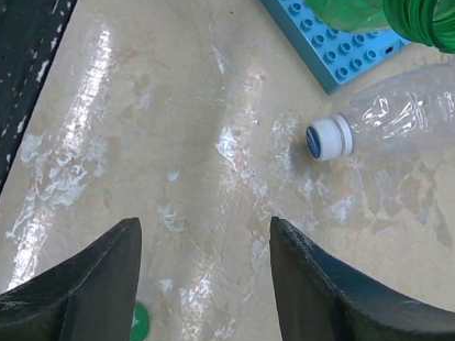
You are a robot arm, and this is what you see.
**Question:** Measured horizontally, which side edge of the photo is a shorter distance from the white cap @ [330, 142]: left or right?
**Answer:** right

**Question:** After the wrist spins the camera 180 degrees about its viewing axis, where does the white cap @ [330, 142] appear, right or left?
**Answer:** left

